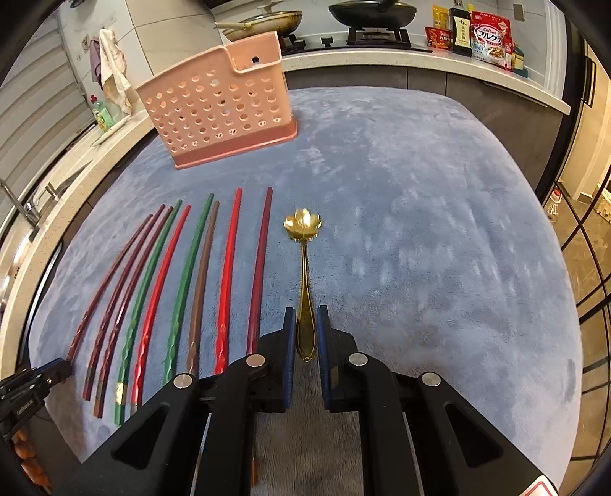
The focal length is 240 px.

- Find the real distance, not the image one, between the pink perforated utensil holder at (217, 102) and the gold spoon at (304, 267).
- ~223 millimeters
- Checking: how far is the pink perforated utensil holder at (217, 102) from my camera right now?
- ~221 millimeters
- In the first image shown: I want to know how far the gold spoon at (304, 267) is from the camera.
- ~163 millimeters
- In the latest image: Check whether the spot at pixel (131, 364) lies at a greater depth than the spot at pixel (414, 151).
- Nope
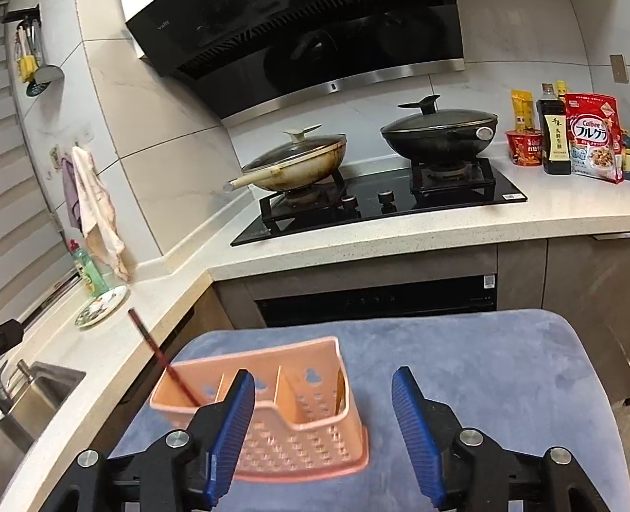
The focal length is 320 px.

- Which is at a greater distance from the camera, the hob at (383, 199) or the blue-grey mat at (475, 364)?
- The hob
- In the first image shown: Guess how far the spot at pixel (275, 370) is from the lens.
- ~77 millimeters
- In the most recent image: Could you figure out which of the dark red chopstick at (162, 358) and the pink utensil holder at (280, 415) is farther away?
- The dark red chopstick
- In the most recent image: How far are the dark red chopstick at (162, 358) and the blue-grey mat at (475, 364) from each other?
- ~380 millimeters
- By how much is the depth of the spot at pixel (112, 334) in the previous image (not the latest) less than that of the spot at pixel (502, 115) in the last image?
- 765 millimeters
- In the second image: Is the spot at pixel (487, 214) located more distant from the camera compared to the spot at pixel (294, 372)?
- Yep
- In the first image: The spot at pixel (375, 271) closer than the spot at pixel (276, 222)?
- Yep
